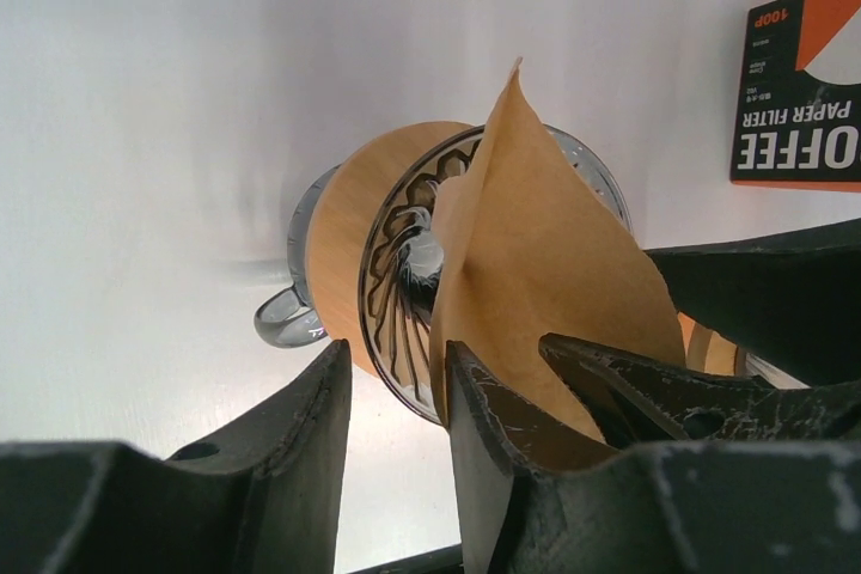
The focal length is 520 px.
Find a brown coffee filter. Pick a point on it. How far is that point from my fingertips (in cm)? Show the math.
Where the fingertips would meet: pixel (397, 350), depth ≈ 14.9 cm
Brown coffee filter: pixel (550, 272), depth ≈ 14.9 cm
Forward = object depth - fingertip depth = 14.9 - 14.9 = 0.0 cm
Right of the fingertips ≈ 4.4 cm
Down from the fingertips ≈ -2.3 cm
Distance = √(forward² + right² + down²) = √(0.0² + 4.4² + (-2.3)²) = 5.0 cm
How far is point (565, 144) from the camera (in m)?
0.172
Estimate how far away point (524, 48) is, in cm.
33.7
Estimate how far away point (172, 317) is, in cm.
29.5
